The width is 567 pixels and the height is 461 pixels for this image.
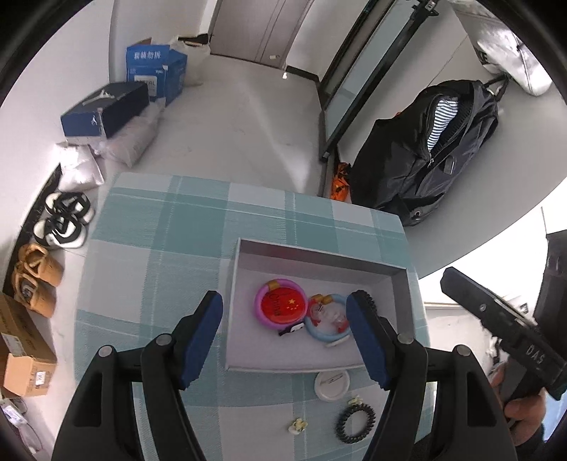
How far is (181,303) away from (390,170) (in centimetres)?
45.4

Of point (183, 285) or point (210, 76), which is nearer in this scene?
point (183, 285)

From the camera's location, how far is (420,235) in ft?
1.609

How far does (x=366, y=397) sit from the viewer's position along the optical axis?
0.192 meters

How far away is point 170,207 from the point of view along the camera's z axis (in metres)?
0.217

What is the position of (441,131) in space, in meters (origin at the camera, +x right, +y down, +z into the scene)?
(0.309, -0.216, 0.304)

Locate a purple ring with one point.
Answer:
[258,309]

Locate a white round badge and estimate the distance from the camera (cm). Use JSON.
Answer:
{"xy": [332, 385], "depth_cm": 18.8}

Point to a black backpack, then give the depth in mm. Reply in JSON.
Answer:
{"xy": [436, 156], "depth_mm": 341}

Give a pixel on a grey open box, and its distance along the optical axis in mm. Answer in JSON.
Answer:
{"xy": [312, 257], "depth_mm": 191}

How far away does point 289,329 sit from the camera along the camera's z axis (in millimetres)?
185

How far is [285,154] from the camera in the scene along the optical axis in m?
1.010

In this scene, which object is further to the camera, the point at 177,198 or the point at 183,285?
the point at 177,198

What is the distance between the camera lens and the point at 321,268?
0.690 ft

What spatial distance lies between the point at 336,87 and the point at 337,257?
4.660 feet

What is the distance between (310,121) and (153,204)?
134.8 cm

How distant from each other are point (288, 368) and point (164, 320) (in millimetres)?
124

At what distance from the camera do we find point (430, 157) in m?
0.340

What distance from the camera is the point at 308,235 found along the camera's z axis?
0.265 m

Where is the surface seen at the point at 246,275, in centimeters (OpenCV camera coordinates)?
(-3.6, 3.3, 21.1)

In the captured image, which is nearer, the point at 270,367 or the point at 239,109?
the point at 270,367
